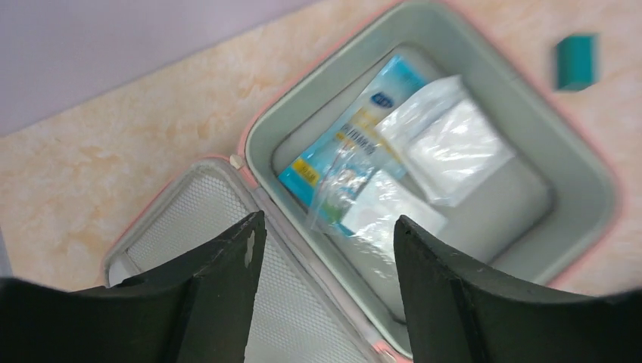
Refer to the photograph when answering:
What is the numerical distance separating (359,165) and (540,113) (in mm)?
157

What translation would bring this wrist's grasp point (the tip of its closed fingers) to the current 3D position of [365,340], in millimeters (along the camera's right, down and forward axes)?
(30, 104, 103)

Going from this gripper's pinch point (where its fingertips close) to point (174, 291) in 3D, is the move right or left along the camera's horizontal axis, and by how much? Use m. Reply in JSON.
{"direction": "left", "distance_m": 0.031}

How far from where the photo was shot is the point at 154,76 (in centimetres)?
37.5

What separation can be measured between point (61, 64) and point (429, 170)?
37.6 centimetres

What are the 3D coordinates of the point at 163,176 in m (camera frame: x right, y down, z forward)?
(-0.182, -0.005, 0.363)

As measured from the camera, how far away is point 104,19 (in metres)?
0.299

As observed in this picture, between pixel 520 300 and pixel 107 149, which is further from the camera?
pixel 107 149

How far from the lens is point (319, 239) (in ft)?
0.932

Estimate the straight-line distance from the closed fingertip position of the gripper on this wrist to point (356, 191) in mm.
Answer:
168

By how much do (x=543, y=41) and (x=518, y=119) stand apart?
11.9cm

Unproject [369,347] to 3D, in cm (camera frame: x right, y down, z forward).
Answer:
(3.4, 12.9, 25.2)

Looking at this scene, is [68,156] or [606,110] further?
[68,156]

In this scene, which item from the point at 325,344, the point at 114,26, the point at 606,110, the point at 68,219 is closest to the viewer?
the point at 325,344

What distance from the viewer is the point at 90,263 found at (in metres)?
0.360

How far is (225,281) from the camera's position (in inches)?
3.74

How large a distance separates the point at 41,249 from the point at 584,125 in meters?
0.605

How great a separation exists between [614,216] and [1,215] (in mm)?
610

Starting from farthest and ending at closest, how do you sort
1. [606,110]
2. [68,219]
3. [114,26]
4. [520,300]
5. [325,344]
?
[68,219] → [606,110] → [114,26] → [325,344] → [520,300]

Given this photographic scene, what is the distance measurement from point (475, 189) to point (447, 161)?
2.03 inches

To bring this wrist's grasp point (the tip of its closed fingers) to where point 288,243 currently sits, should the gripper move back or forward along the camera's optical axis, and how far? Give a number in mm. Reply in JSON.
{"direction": "forward", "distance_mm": 111}

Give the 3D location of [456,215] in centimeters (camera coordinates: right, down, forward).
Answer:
(13.3, 3.5, 33.2)

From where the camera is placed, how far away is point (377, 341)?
25.1 centimetres

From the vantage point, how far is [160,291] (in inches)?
2.53

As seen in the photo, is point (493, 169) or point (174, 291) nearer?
point (174, 291)

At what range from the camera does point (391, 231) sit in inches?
12.22

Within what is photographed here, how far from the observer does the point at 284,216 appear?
10.45 inches
